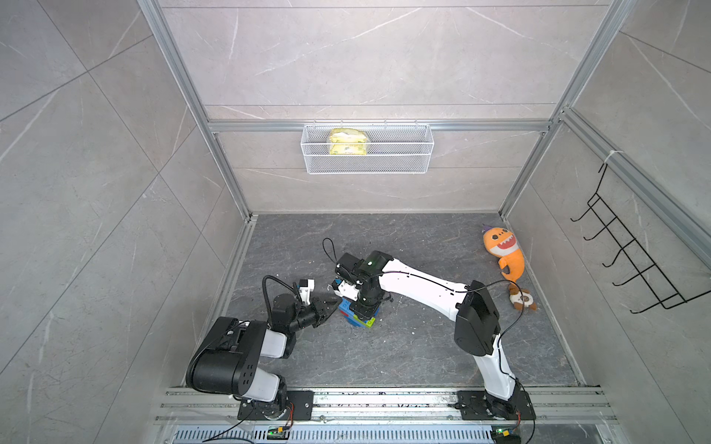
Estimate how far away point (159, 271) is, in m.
0.749
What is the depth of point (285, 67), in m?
0.805
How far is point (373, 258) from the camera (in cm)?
62.9
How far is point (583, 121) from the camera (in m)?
0.823
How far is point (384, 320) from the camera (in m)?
0.911
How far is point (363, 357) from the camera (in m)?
0.836
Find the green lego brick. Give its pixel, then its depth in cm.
(369, 323), 83.3 cm
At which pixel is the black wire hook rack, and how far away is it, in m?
(596, 204), 0.773 m
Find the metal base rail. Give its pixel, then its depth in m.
(309, 416), 0.731 m
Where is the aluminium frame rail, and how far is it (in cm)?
(224, 290), 102.7 cm
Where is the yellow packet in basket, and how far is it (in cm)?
(337, 135), 88.1 cm
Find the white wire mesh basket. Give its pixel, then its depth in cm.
(326, 149), 90.7 cm
